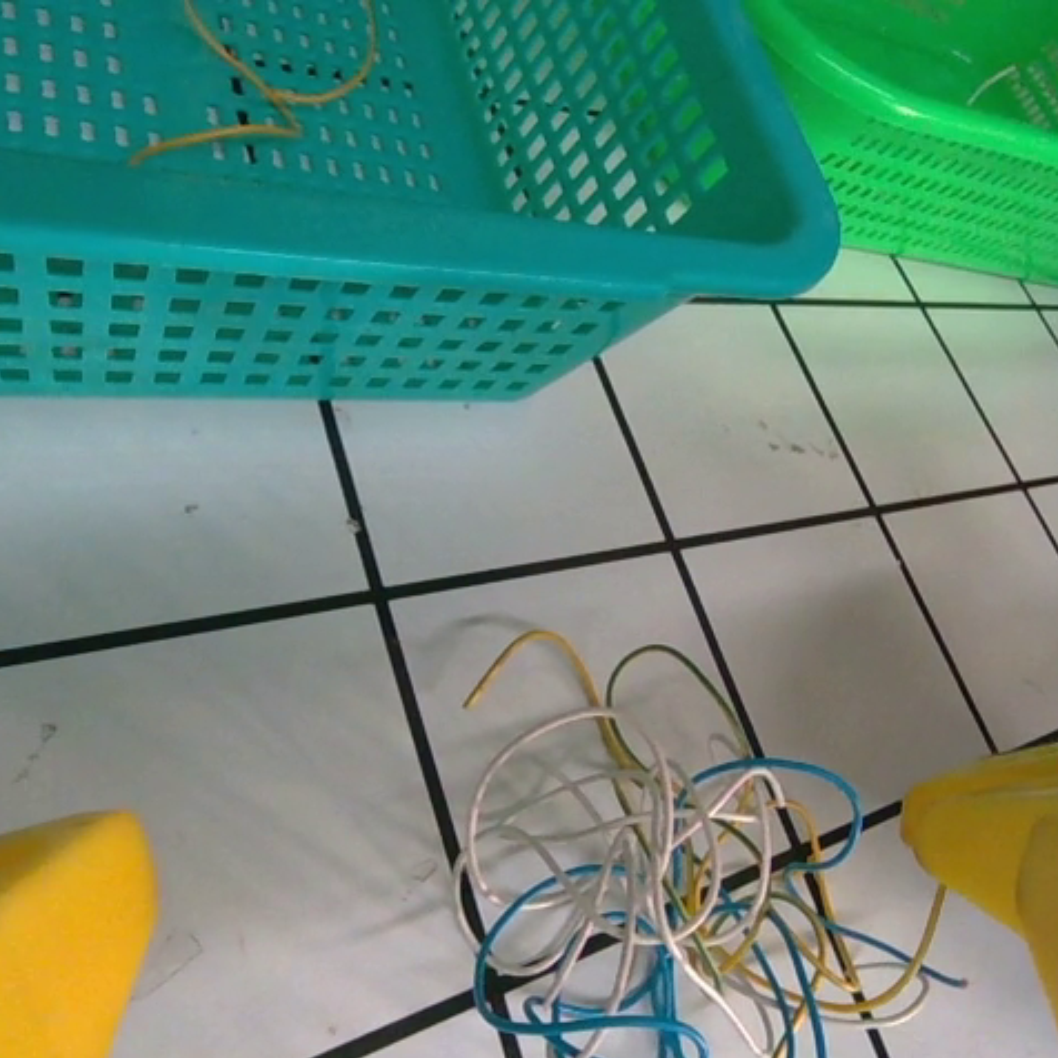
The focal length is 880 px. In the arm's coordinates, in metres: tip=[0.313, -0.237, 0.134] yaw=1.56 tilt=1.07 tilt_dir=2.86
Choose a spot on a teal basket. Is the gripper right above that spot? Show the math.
Teal basket: at (543, 172)
Going straight down, the gripper lands at: (323, 962)
Offset right in the image ≈ 0.027 m
Offset up in the image ≈ 0.236 m
Image right, in the arm's axes = (cos(yaw), sin(yaw)) = (cos(1.56), sin(1.56)) = (0.011, 1.000)
Image up, in the arm's axes = (-sin(yaw), cos(yaw)) = (-1.000, 0.011)
Move = offset right × image right + offset up × image up = 0.027 × (0.011, 1.000) + 0.236 × (-1.000, 0.011) = (-0.236, 0.030) m
Target = tip + move = (0.313, -0.237) + (-0.236, 0.030) = (0.077, -0.207) m
Distance to move = √((-0.236)² + 0.030²) = 0.238 m
Lined up (within 0.02 m)? 0.238 ≥ 0.02, so no
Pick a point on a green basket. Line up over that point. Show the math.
Green basket: at (1052, 143)
Going straight down, the gripper lands at: (323, 962)
Offset right in the image ≈ 0.200 m
Offset up in the image ≈ 0.272 m
Image right, in the arm's axes = (cos(yaw), sin(yaw)) = (cos(1.56), sin(1.56)) = (0.011, 1.000)
Image up, in the arm's axes = (-sin(yaw), cos(yaw)) = (-1.000, 0.011)
Move = offset right × image right + offset up × image up = 0.200 × (0.011, 1.000) + 0.272 × (-1.000, 0.011) = (-0.270, 0.203) m
Target = tip + move = (0.313, -0.237) + (-0.270, 0.203) = (0.043, -0.034) m
Distance to move = √((-0.270)² + 0.203²) = 0.338 m
Lined up before the move (within 0.02 m)? 0.338 ≥ 0.02, so no
